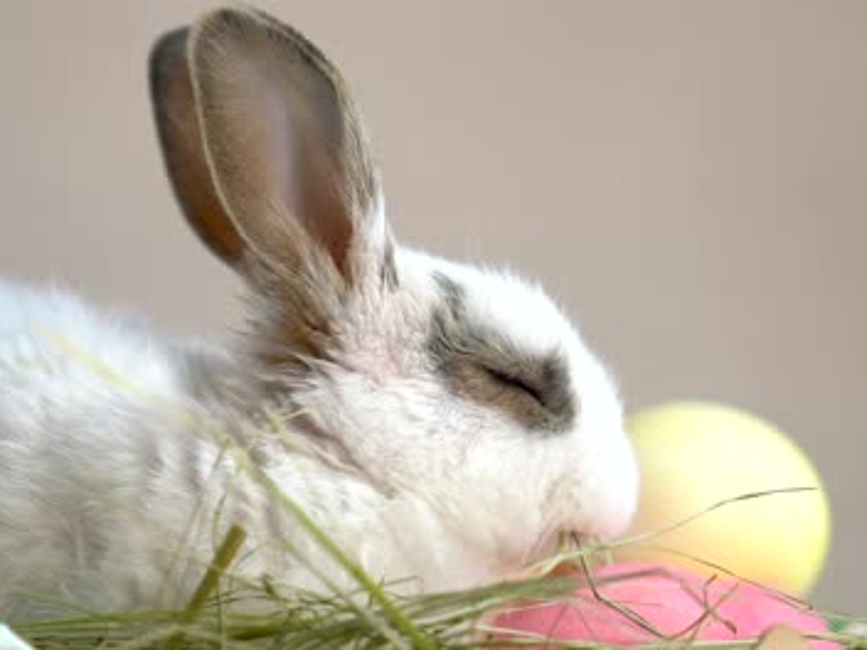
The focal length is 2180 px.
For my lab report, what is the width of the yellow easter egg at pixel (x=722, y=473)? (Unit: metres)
0.038 m

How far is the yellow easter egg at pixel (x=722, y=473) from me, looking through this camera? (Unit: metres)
0.492 m

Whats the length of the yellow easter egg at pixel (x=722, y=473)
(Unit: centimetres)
5.4 cm

